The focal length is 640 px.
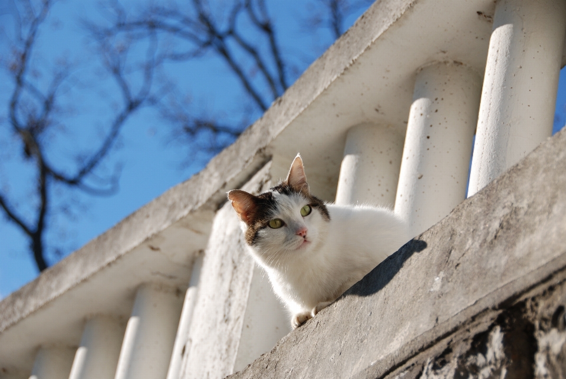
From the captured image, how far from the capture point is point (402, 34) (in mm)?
3031

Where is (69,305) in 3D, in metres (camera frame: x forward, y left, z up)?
(4.95, 1.65, -0.89)

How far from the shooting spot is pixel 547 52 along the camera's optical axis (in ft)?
8.29

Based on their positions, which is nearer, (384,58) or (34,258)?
(384,58)

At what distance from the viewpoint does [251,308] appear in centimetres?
335

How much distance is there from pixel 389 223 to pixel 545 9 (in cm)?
107

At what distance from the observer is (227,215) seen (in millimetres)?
3963

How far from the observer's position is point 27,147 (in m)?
10.1

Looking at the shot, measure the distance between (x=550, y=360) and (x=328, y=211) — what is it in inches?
59.3

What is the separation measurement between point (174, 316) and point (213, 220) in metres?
0.90

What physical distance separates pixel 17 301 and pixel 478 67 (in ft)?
13.2

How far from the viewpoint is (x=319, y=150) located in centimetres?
391

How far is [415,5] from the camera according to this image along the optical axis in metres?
2.87

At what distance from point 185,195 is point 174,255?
1.47 ft

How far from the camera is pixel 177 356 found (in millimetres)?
3846

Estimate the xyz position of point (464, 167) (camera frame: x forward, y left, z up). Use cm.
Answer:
(295, -84, 10)

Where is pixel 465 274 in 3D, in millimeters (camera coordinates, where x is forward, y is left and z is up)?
(1642, -467, -218)

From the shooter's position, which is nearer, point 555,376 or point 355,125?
point 555,376

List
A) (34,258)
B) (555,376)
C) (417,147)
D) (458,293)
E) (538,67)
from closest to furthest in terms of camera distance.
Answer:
1. (555,376)
2. (458,293)
3. (538,67)
4. (417,147)
5. (34,258)

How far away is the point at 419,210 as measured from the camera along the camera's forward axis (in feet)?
9.21

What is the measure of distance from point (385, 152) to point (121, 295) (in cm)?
246

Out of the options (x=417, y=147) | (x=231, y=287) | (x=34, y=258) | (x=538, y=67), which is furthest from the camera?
(x=34, y=258)
